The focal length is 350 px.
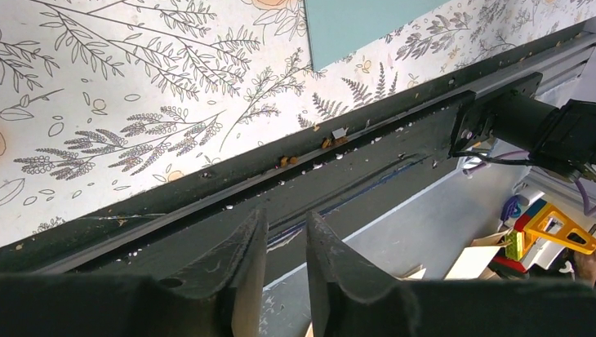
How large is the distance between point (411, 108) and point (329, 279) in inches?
12.98

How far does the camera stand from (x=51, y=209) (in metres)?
0.19

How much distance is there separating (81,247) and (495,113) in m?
0.49

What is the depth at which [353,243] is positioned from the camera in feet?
1.40

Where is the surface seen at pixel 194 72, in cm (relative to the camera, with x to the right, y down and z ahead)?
(-5.9, -5.5, 20.0)

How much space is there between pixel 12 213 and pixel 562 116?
52.6 centimetres

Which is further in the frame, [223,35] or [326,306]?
[223,35]

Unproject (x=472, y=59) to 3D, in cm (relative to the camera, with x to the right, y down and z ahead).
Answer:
(19.1, -12.0, 38.9)

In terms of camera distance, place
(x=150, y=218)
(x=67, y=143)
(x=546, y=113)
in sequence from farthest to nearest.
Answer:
(x=546, y=113)
(x=150, y=218)
(x=67, y=143)

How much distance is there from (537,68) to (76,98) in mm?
583

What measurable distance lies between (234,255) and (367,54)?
0.23 m

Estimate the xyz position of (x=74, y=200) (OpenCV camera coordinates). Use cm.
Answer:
(-12.6, 1.8, 19.3)

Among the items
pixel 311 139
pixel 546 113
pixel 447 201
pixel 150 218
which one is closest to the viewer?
pixel 150 218

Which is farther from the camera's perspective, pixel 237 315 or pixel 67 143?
pixel 67 143

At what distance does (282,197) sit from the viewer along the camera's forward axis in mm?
303

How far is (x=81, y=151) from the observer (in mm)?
182

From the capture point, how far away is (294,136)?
28.9 cm

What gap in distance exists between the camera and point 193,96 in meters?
0.21

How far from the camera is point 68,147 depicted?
17.8 centimetres

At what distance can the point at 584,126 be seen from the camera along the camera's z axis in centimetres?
40.2

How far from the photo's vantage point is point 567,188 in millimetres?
719

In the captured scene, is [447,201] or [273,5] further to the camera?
[447,201]

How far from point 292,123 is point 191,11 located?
11.1 centimetres
